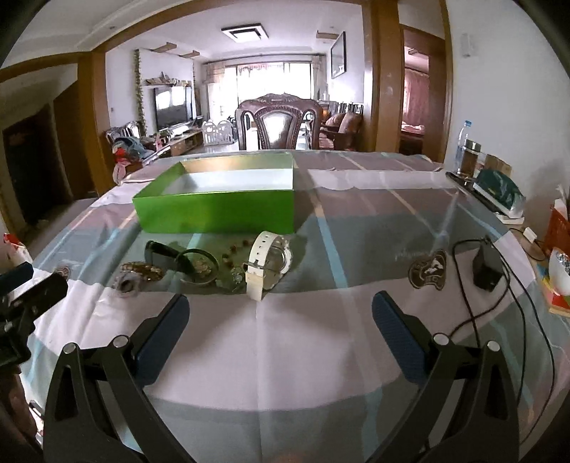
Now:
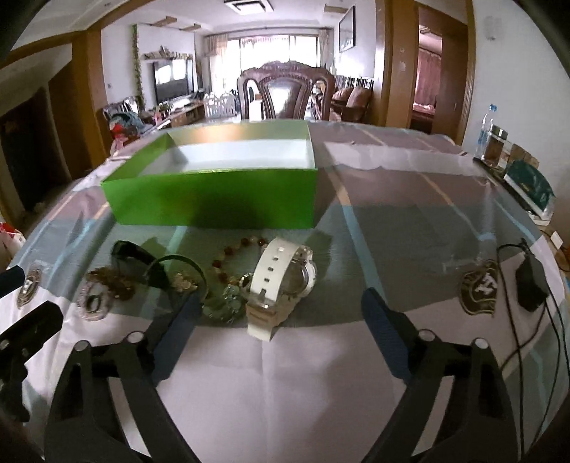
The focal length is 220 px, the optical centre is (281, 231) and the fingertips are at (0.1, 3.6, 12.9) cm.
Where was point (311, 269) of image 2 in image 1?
[288, 253]
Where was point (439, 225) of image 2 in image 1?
[398, 228]
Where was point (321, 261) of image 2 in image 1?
[299, 253]
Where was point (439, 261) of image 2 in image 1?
[392, 253]
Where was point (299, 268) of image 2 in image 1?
[280, 253]
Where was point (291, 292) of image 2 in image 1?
[276, 270]
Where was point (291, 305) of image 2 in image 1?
[276, 279]
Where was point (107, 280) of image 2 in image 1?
[141, 269]
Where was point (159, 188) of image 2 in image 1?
[178, 204]
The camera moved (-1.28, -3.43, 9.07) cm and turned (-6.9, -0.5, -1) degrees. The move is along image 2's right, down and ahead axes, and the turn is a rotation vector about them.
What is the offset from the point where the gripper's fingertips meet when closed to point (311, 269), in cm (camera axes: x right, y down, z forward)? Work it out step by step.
Same point in image 1: (288, 253)
Lens distortion: small
Corrected for the turn = (288, 253) rotated by (6.9, 0.5, 1) degrees = (290, 227)
Disparity in y = 227 - 269 = -42 px
Pixels from centre = 227 - 231 = -4 px
Depth = (focal length × move down - pixels from centre × move ahead) / disparity = (220 × (-3.43) - (-4) × 9.07) / (-42) = (-754.6 - (-36.28)) / (-42) = -718.32 / (-42) = 17.1 cm
Right of the camera = (x - centre x) × depth / focal length = (311 - 281) × 17.1 / 220 = 2.3 cm
Down from the camera = (y - centre y) × depth / focal length = (269 - 231) × 17.1 / 220 = 3.0 cm
Offset = (right, down, depth) - fingertips = (2.3, 3.0, 17.1) - (0.1, 3.6, 12.9) = (2.2, -0.6, 4.2) cm
Would the fingertips close on that exact spot? no
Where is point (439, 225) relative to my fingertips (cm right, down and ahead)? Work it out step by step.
Same point in image 1: (398, 228)
Lens distortion: too large to triangulate
Depth ≈ 24.7 cm
Right of the camera ≈ 21.7 cm
Down from the camera ≈ -0.9 cm
Offset = (right, down, depth) - fingertips = (21.7, -0.9, 24.7) - (0.1, 3.6, 12.9) = (21.6, -4.5, 11.8) cm
Would the fingertips close on that exact spot? no
